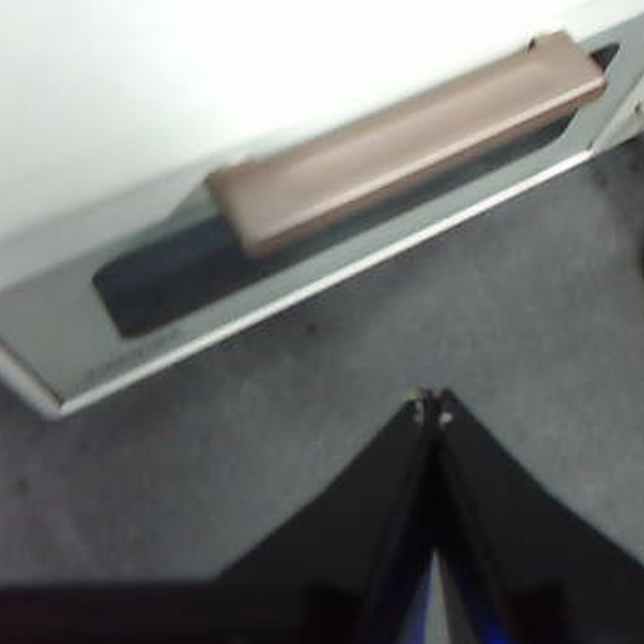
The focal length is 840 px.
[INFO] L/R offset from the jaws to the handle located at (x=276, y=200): left by 0.048m
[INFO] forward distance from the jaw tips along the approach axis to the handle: 0.136m
